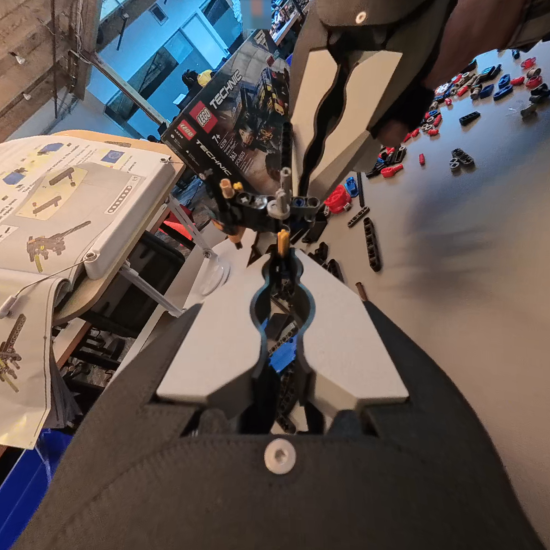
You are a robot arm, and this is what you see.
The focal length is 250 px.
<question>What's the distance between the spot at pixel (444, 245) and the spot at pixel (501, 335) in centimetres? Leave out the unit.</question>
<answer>8.4</answer>
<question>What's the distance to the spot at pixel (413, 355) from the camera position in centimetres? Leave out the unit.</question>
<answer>7.3</answer>
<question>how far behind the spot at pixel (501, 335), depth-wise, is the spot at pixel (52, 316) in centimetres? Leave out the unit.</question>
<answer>10.5</answer>
